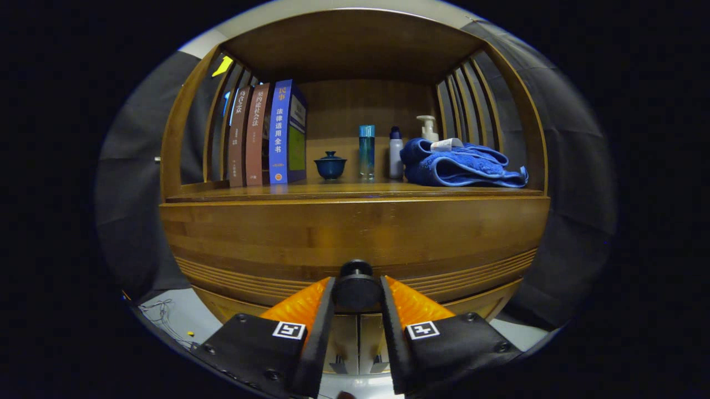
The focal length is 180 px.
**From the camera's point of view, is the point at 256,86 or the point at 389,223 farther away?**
the point at 256,86

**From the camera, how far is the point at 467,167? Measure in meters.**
approximately 0.188 meters

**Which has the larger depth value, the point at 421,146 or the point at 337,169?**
the point at 337,169

